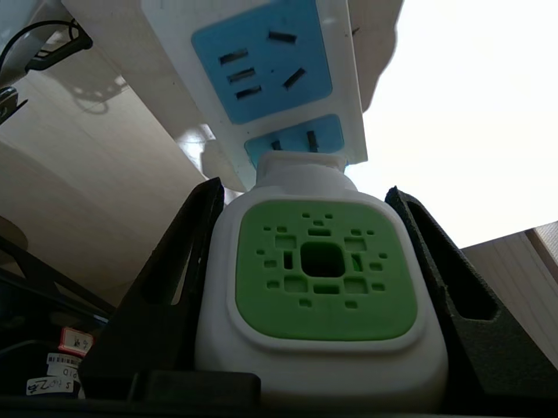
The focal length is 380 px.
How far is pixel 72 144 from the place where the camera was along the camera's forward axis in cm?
106.6

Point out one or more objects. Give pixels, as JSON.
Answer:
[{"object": "power strip", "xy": [270, 64]}]

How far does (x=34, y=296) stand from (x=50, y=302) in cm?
1.6

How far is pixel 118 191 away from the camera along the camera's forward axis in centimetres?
123.1

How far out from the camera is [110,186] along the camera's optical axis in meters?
1.209

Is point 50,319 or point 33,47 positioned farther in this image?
point 33,47

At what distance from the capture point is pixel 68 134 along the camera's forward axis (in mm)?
1040

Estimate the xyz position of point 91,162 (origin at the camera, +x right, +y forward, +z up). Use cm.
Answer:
(-56.5, 112.3, 14.2)

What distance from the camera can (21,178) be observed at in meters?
1.137

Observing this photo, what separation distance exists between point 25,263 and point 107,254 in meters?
1.270

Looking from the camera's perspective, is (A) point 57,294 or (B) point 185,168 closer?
(A) point 57,294

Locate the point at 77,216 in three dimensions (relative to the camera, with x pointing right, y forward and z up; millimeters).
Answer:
(-708, 1305, -25)

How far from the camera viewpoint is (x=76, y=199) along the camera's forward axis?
123.9cm

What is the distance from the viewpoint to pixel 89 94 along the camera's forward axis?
95.0 cm

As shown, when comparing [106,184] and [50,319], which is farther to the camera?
[106,184]

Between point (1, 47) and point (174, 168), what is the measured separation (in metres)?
0.616

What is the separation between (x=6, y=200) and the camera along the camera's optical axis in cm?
120.7

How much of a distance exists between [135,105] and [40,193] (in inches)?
19.63
